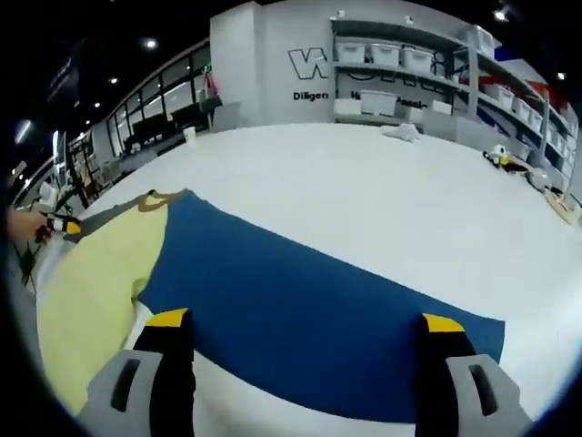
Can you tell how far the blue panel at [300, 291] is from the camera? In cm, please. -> 14.0 cm
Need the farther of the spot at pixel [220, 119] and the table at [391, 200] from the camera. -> the spot at pixel [220, 119]
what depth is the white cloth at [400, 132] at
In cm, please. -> 53.6 cm
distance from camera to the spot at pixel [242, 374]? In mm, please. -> 89 mm
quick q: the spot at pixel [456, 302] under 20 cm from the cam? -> yep
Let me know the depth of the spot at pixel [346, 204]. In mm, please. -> 232 mm
